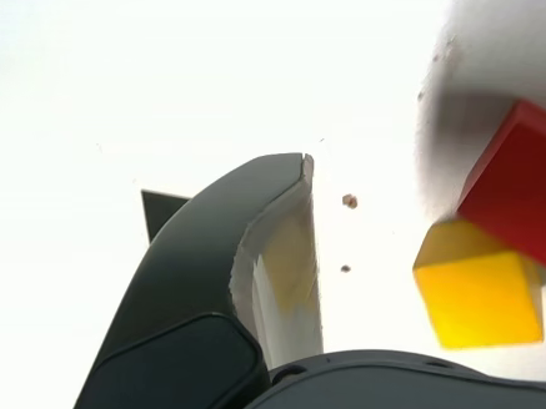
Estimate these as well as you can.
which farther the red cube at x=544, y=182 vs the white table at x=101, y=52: The white table.
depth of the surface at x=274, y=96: 23.2 centimetres.
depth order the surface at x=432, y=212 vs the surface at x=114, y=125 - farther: The surface at x=114, y=125.
